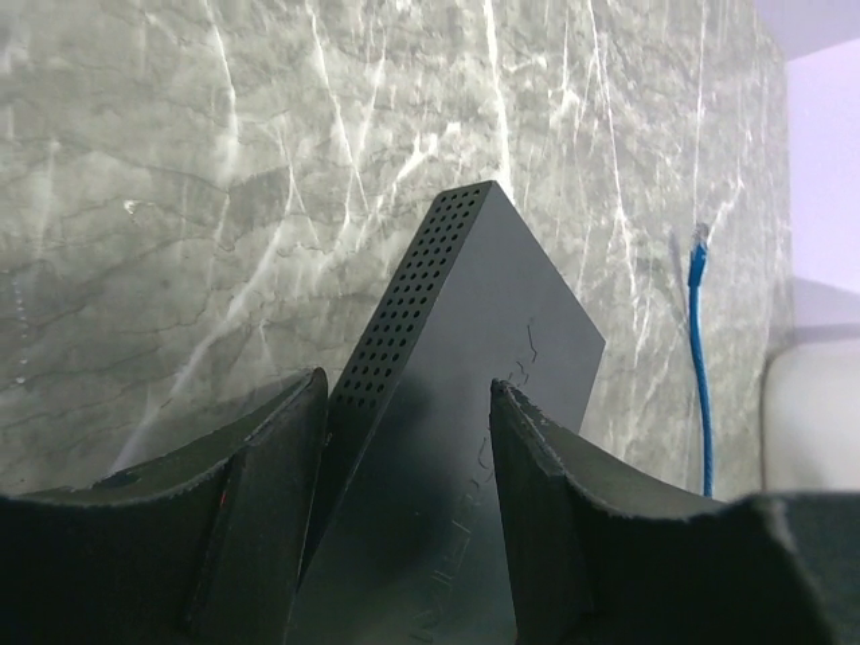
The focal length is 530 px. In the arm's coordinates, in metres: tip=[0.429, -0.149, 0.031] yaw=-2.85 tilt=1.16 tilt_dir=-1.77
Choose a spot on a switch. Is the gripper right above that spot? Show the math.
Switch: at (472, 363)
Spot straight below the gripper: (407, 388)
Gap right in the image ≈ 0.025 m
Gap up in the image ≈ 0.007 m
Image right, in the arm's axes = (cos(yaw), sin(yaw)) = (cos(-2.85), sin(-2.85)) = (-0.958, -0.287)
Image up, in the arm's axes = (-sin(yaw), cos(yaw)) = (0.287, -0.958)
Move = gap right · image right + gap up · image up = 0.025 · (-0.958, -0.287) + 0.007 · (0.287, -0.958) = (-0.022, -0.014) m
Target = tip + move = (0.429, -0.149) + (-0.022, -0.014) = (0.407, -0.163) m
Distance to move = √((-0.022)² + (-0.014)²) = 0.026 m
Lined up (within 0.02 m)? 0.026 ≥ 0.02, so no
